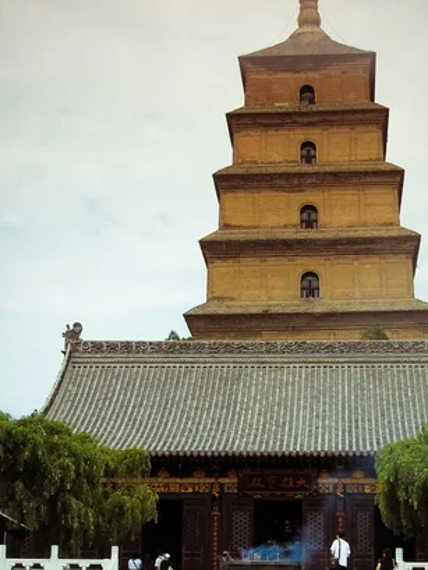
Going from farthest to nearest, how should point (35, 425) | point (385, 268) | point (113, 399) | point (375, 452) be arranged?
point (385, 268), point (113, 399), point (375, 452), point (35, 425)

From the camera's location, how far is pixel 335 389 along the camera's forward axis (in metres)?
30.5

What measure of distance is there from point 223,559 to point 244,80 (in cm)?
2028

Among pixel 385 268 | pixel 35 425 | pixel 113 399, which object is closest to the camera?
pixel 35 425

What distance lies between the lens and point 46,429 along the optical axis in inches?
879

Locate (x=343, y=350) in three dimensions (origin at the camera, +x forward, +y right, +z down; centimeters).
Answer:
(3195, 345, 174)

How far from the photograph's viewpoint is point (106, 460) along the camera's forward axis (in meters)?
23.6

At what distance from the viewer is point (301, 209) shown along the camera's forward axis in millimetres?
38300

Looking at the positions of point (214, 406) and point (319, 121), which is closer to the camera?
point (214, 406)

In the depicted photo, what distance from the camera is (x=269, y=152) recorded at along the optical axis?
39.2 m

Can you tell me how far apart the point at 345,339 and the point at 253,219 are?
5215 millimetres

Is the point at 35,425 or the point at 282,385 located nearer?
the point at 35,425

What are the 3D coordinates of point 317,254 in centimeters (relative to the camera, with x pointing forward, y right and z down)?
(3723, 318, -95)

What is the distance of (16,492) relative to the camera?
70.7 feet

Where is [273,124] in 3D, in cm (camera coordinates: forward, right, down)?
(3935, 195, -520)

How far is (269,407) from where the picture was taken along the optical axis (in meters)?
29.6

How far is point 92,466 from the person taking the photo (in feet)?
73.7

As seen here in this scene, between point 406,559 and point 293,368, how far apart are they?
659 centimetres

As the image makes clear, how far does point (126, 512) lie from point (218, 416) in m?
6.63

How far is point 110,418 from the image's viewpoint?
29702 millimetres

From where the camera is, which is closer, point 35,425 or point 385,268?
point 35,425

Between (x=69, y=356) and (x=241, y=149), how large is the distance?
1037cm

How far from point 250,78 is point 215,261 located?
658 cm
